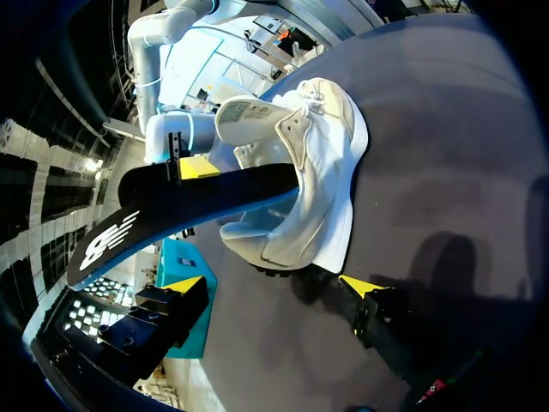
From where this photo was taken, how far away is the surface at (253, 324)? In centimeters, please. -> 26.4
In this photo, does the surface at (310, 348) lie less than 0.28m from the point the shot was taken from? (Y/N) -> Y.
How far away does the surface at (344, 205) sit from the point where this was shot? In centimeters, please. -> 17.7
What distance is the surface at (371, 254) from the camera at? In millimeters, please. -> 156
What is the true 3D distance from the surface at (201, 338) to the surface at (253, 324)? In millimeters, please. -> 269
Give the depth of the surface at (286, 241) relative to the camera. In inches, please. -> 6.1
